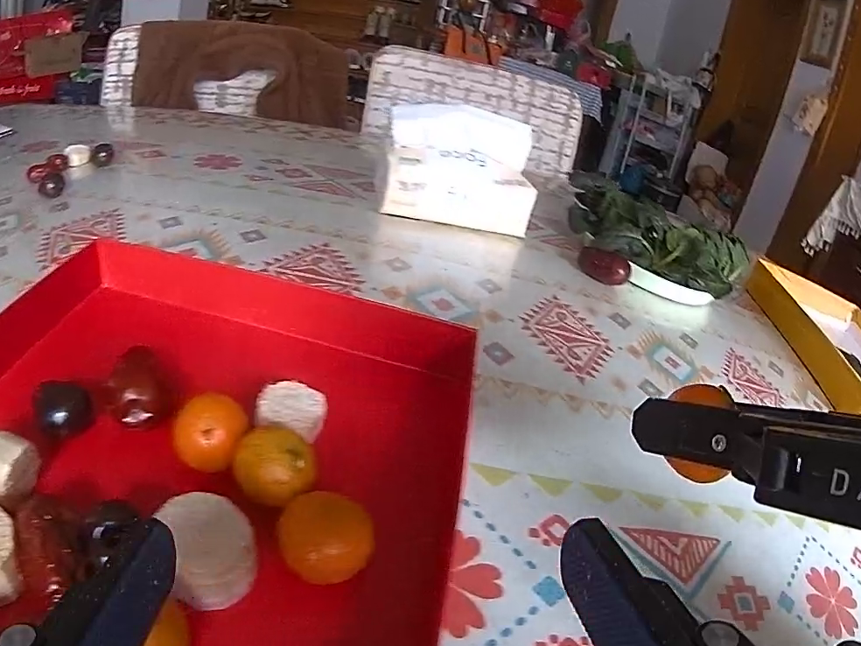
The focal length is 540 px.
Question: Select the object that is smaller in real life: the tissue box at <431, 189> or the orange at <325, 529>.
Answer: orange

Question: The orange at <325, 529> is fixed. To meet it, should the tissue box at <431, 189> go farther from the camera or closer to the camera? Reply with one of those two words.
Answer: closer

Question: Which vertical direction in the frame gets the tissue box at <431, 189> over to the orange at <325, 529>?
Answer: down

